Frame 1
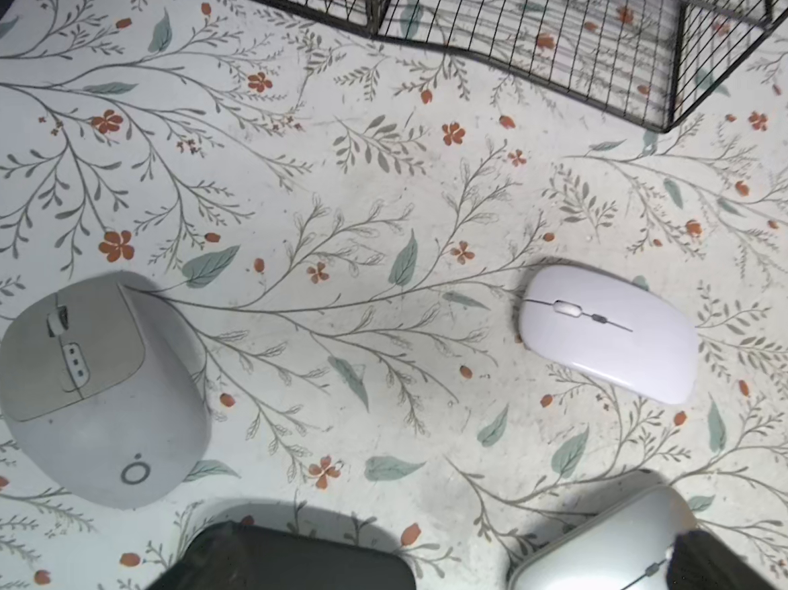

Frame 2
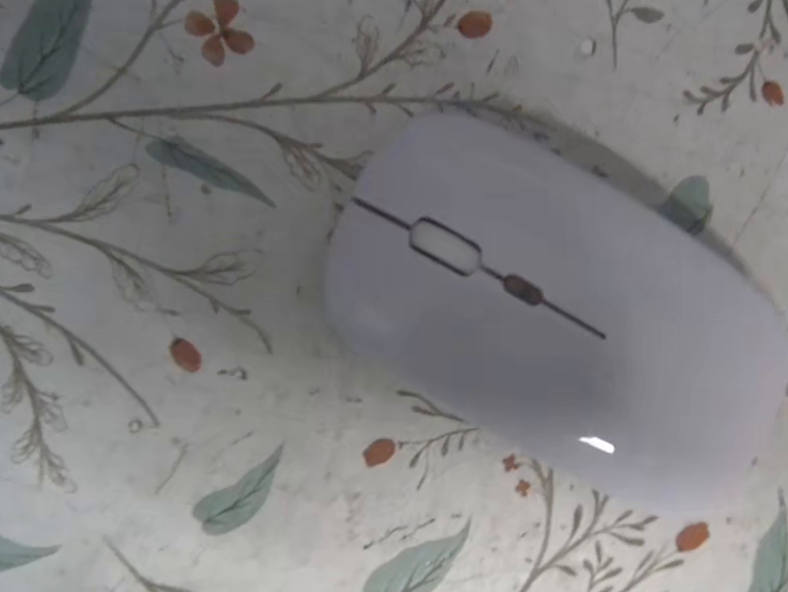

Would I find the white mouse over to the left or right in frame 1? Left.
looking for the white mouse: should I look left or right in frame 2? Right.
